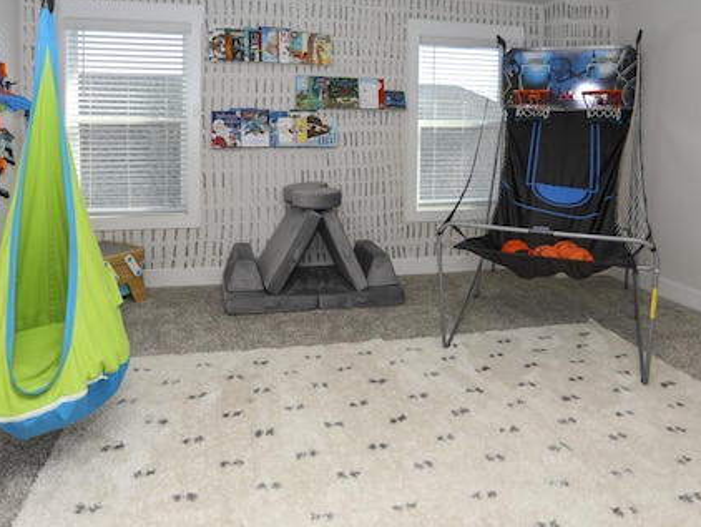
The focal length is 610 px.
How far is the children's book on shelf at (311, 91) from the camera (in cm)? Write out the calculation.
Edge pixels: (311, 74), (311, 110)
Actual span ≈ 26.1 cm
Apparent span = 110 − 74 = 36 px
Distance from the camera = focal length × actual span / apparent span = 610 × 26.1 / 36 = 442.2 cm
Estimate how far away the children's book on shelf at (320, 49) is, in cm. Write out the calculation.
Edge pixels: (321, 33), (321, 66)
Actual span ≈ 23.7 cm
Apparent span = 66 − 33 = 33 px
Distance from the camera = focal length × actual span / apparent span = 610 × 23.7 / 33 = 438.1 cm
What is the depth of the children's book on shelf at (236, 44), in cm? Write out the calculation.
Edge pixels: (237, 28), (237, 61)
Actual span ≈ 23.3 cm
Apparent span = 61 − 28 = 33 px
Distance from the camera = focal length × actual span / apparent span = 610 × 23.3 / 33 = 430.7 cm
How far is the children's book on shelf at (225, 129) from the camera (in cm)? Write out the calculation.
Edge pixels: (225, 110), (225, 148)
Actual span ≈ 26.9 cm
Apparent span = 148 − 110 = 38 px
Distance from the camera = focal length × actual span / apparent span = 610 × 26.9 / 38 = 431.8 cm
